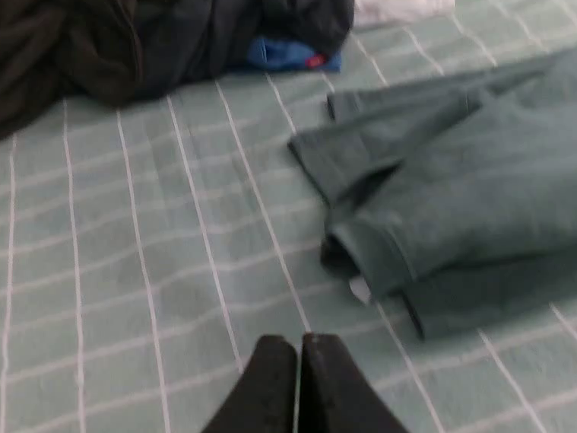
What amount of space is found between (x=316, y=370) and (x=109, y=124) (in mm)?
541

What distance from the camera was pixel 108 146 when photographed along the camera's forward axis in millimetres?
582

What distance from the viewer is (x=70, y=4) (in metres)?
0.611

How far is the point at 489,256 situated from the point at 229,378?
0.166 meters

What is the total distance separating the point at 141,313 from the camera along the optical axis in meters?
0.445

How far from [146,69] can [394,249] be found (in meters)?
0.320

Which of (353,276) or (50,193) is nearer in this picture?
(353,276)

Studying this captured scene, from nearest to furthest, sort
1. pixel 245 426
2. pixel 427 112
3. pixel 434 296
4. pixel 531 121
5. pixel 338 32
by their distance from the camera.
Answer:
pixel 245 426
pixel 434 296
pixel 531 121
pixel 427 112
pixel 338 32

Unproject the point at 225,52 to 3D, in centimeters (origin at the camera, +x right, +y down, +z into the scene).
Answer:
(-5.7, -14.7, 61.7)

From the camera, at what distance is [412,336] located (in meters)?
0.407

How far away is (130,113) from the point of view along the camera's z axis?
0.613m

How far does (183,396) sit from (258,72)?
338mm

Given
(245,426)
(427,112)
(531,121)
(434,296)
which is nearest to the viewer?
(245,426)

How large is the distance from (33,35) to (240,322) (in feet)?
1.111

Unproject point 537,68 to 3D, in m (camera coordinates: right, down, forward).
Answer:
(0.198, -0.118, 0.549)

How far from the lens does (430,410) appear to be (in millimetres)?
371

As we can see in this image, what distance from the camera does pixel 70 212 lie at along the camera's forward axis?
0.528 metres

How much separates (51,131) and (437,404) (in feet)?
1.363

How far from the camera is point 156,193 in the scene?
530 millimetres

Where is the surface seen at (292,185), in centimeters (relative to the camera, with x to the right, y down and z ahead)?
(0.3, -2.4, 51.8)

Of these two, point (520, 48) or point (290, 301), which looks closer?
point (290, 301)

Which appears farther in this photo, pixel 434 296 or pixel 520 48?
pixel 520 48

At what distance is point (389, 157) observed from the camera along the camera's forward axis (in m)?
0.502
